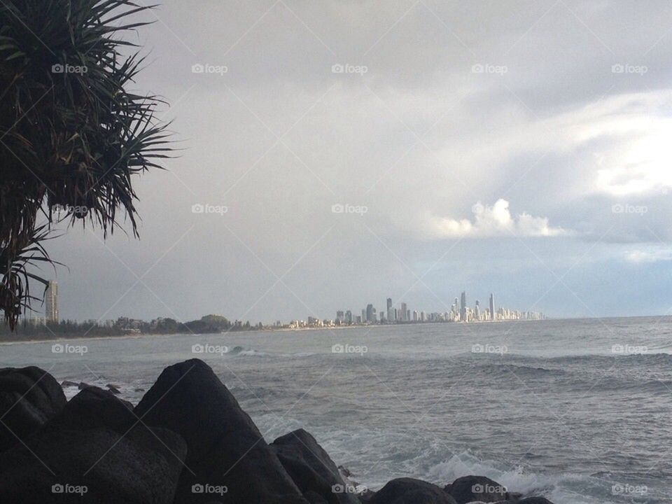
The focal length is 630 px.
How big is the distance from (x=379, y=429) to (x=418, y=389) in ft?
40.3

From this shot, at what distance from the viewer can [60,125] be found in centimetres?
959

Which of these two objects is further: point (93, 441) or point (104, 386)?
point (104, 386)

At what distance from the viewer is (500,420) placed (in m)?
24.0

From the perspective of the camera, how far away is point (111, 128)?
11023mm

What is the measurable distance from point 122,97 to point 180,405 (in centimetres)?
591

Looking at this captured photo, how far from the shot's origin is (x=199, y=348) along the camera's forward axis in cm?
1341

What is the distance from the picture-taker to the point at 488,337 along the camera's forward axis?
63688 millimetres

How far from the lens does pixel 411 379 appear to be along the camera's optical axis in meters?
37.6

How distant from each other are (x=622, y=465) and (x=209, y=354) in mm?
48902

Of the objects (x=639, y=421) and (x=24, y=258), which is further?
(x=639, y=421)

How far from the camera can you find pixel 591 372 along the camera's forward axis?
35719 millimetres

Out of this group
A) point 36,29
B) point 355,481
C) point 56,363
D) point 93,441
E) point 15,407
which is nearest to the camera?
point 93,441

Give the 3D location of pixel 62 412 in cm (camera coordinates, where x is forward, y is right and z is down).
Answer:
(686, -300, 176)

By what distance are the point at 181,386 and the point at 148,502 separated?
1.98m

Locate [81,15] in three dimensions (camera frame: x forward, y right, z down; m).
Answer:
(9.77, -3.97, -3.69)

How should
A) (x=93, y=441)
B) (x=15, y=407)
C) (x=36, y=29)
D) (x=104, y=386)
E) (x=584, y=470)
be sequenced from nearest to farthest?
(x=93, y=441) → (x=15, y=407) → (x=36, y=29) → (x=584, y=470) → (x=104, y=386)

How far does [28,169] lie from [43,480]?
5.14 metres

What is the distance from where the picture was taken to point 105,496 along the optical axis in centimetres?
593

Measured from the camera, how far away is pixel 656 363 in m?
36.5

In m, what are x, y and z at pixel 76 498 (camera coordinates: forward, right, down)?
(5.80, -2.40, 2.28)

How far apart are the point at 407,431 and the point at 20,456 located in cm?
1680

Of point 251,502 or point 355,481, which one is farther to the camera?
point 355,481
